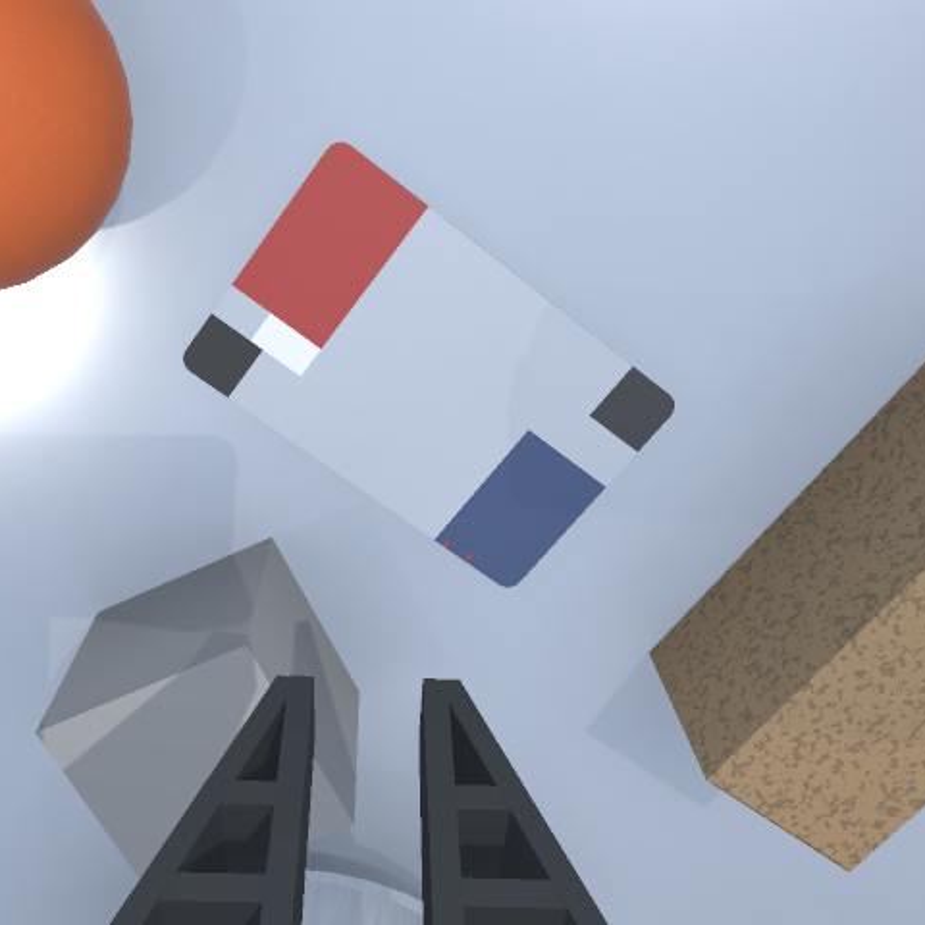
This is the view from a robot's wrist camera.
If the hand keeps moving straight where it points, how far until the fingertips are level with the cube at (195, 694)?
roughly 3.3cm
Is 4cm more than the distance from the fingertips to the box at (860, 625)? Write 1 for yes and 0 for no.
0
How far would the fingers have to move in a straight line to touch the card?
roughly 8.7cm
